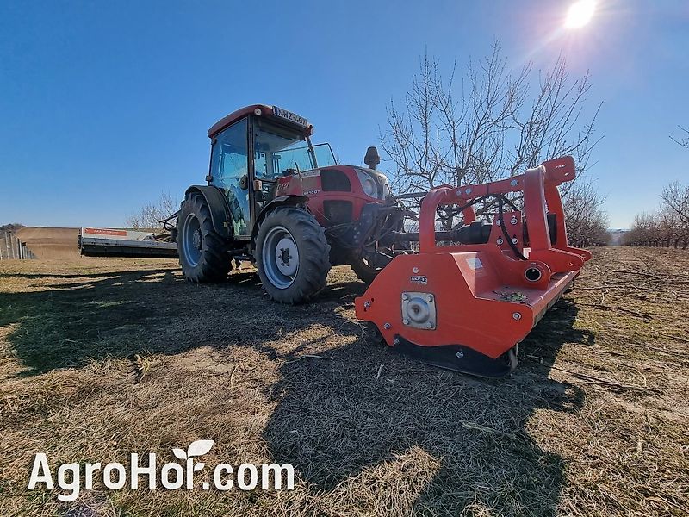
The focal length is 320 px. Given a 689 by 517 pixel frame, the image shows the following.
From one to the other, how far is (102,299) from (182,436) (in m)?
3.75

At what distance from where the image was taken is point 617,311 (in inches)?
126

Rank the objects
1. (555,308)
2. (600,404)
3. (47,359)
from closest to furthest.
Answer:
(600,404), (47,359), (555,308)

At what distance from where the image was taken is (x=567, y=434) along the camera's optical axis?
1.32 m

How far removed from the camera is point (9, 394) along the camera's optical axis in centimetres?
165

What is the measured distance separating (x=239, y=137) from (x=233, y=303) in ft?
9.02

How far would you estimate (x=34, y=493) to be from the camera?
107cm

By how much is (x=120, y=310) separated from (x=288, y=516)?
344 centimetres

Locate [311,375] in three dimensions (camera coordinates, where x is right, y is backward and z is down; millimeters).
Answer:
(-197, -1912, 692)

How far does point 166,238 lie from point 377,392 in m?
8.79

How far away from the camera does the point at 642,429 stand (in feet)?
4.40

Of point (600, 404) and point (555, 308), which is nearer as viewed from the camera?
point (600, 404)

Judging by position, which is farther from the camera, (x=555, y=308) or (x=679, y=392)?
(x=555, y=308)

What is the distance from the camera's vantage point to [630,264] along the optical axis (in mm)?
8000

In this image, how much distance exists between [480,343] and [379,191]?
10.0ft

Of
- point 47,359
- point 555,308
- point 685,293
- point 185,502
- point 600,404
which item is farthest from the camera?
point 685,293

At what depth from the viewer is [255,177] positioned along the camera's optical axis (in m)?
4.88

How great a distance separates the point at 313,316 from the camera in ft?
10.7

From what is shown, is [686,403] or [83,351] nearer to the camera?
[686,403]

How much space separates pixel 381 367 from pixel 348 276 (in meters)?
4.26

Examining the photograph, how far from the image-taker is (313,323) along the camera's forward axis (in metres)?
3.01

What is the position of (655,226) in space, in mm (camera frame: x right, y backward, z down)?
(43614, -45156, -4524)

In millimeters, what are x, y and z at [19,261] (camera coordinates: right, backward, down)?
(-11252, -11156, 104)
